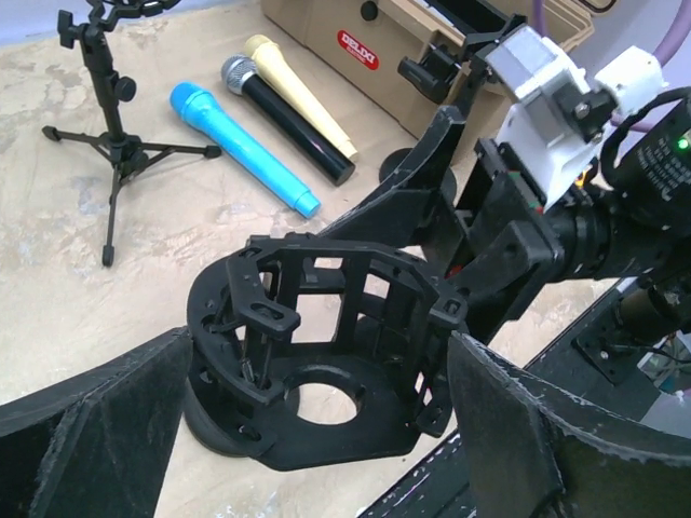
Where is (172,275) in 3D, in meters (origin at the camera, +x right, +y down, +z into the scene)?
(-0.184, 0.018, 0.491)

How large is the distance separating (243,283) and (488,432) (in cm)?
10.6

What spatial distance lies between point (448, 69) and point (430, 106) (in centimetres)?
8.6

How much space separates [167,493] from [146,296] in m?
0.19

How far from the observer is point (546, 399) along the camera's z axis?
8.9 centimetres

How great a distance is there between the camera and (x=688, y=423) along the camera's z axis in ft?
1.78

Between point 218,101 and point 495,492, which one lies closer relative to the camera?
point 495,492

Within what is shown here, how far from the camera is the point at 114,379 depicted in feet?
0.32

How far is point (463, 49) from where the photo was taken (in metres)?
0.46

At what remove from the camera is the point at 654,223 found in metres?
0.25

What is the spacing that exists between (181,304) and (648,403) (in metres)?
0.54

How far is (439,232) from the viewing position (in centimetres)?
28.1

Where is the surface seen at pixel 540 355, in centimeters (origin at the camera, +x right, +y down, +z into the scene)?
(23.2, 11.5, 55.0)

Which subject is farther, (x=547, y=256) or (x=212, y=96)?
(x=212, y=96)

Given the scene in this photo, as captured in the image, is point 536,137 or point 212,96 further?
point 212,96

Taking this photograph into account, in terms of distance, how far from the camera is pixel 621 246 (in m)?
0.26

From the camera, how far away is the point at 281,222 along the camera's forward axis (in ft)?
1.83
